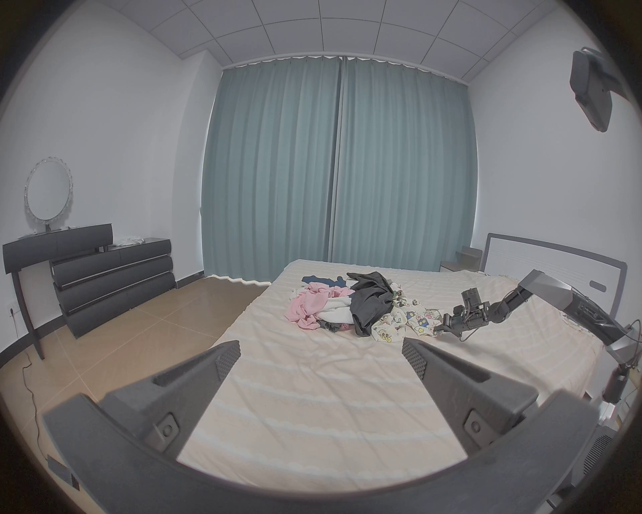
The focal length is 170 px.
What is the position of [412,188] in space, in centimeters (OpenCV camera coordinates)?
(97.5, -72.4, 163.4)

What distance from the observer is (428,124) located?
1.46 meters

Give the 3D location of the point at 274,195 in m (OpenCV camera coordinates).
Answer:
(-0.495, -0.661, 1.766)

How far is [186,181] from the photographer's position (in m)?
1.53

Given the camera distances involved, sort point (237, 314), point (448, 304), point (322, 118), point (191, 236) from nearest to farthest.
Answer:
point (448, 304)
point (237, 314)
point (322, 118)
point (191, 236)

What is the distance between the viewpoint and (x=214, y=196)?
5.953ft

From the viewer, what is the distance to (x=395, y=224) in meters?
1.73

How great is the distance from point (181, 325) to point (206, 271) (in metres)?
1.15

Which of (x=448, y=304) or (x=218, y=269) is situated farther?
(x=218, y=269)

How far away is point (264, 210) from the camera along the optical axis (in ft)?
5.93

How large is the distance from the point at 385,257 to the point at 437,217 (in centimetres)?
75.8

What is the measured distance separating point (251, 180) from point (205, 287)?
1320mm

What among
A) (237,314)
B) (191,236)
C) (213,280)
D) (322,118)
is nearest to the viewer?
(237,314)

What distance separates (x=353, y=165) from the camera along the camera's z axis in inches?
64.45

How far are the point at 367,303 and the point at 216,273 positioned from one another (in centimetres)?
210.6

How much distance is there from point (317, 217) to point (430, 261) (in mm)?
1368

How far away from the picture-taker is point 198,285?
1776 mm

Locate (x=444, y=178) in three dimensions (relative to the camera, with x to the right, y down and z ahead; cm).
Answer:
(139.7, -88.1, 157.8)

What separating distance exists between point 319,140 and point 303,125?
0.855ft

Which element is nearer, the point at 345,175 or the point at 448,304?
the point at 448,304

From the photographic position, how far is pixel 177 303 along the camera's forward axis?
4.279 ft

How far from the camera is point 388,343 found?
0.51 meters

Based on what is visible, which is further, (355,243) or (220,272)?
(220,272)
